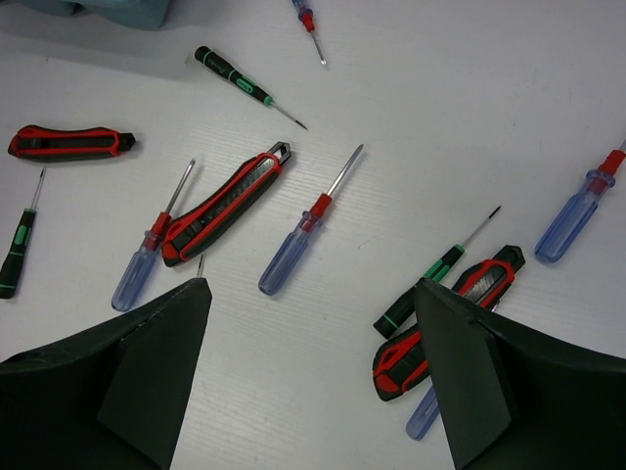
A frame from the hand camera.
Along the gripper's pointing direction, the blue-handled thin screwdriver at pixel <294, 245> lies ahead of the fingertips by 5.1 inches.
The lateral offset of the blue-handled thin screwdriver at pixel <294, 245> from the gripper fingertips is 0.5 inches left.
Relative to my fingers, the red-and-black utility knife at pixel <197, 229> is on my left.
In the gripper's forward direction, the gap from the tips to the red-and-black utility knife at pixel <197, 229> measures 6.0 inches.
